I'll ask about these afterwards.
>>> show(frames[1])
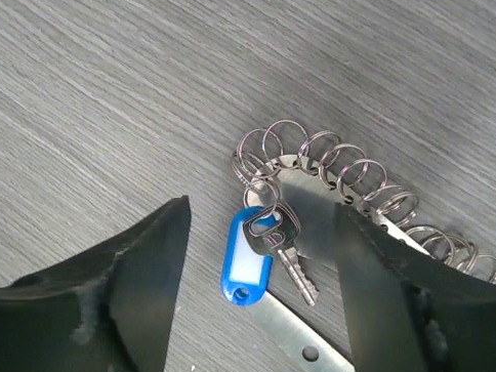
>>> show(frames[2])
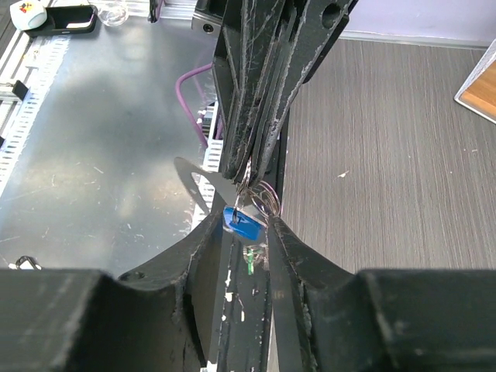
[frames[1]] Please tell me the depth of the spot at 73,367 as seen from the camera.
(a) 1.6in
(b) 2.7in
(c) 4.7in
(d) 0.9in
b

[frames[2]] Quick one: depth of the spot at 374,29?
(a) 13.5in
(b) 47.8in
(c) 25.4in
c

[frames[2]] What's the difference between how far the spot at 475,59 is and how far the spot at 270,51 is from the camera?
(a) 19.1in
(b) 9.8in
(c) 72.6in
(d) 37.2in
a

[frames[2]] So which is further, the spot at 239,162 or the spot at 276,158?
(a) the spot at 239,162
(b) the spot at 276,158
b

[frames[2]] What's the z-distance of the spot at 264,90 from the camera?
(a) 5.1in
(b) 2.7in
a

